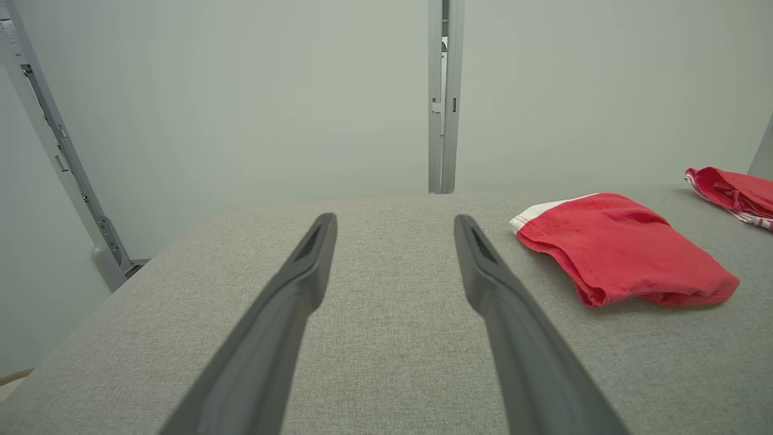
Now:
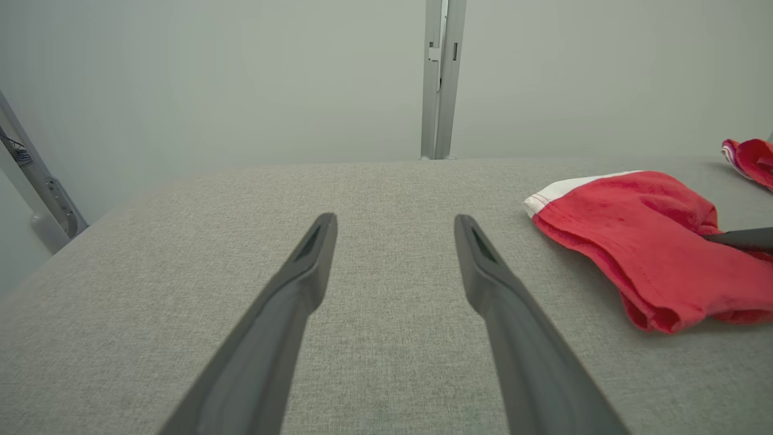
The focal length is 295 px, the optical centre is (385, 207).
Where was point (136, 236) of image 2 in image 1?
[207, 255]
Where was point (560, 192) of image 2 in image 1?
[536, 213]
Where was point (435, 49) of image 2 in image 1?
[437, 104]
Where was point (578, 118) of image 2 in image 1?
[567, 155]
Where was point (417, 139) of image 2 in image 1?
[425, 178]
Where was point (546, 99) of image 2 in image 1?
[536, 141]
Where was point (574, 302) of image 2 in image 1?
[544, 291]
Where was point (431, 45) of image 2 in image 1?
[434, 100]
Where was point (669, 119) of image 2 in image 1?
[651, 153]
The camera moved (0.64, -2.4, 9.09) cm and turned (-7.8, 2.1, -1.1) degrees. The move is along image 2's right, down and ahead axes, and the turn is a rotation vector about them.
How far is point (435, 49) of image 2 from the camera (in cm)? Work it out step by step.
Same point in image 1: (437, 104)
Lens distortion: small
Corrected for the turn = (437, 104) rotated by (7.8, -2.1, 1.1) degrees = (431, 58)
Parallax in y = 58 − 49 = 9 px, too small to triangulate
Estimated depth ≈ 63.7 cm
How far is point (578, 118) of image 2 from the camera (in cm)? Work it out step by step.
Same point in image 1: (567, 155)
Lens distortion: small
Corrected for the turn = (567, 155) rotated by (7.8, -2.1, 1.1) degrees = (559, 117)
Parallax in x = 559 − 578 = -19 px
Pixels from centre = 559 − 385 = 174 px
Depth = (focal length × move right − pixels from centre × move ahead) ÷ parallax = (295 × 0.64 − 174 × 9.09) ÷ (-19) = (188.8 − 1581.66) ÷ (-19) = -1392.86 ÷ (-19) = 73.3 cm
